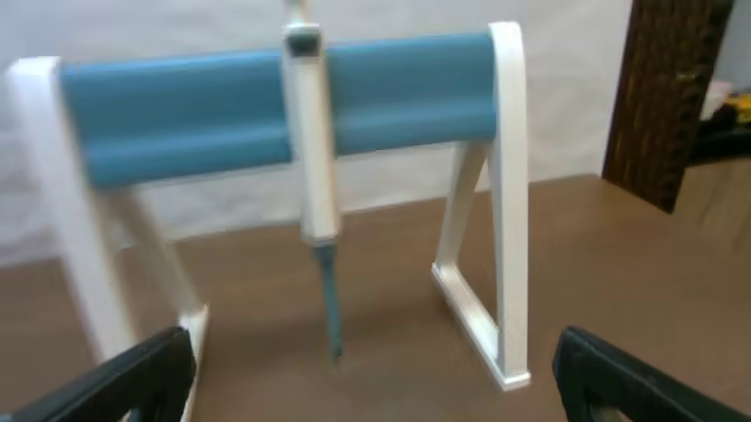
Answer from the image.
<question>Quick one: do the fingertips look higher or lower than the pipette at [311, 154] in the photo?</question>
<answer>Lower</answer>
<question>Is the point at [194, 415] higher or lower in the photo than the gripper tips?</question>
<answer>Lower</answer>
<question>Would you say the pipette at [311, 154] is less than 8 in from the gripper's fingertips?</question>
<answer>Yes</answer>
